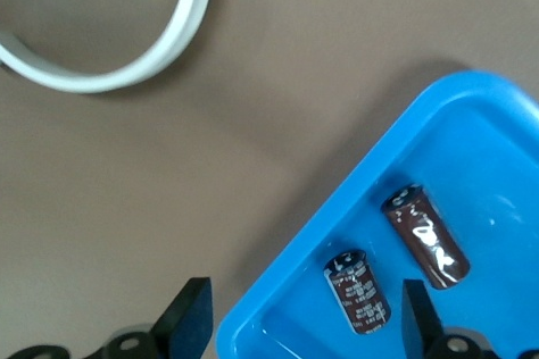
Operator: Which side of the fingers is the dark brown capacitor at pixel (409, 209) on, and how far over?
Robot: 0.055m right.
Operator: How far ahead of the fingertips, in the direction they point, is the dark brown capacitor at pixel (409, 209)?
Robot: 0.096m.
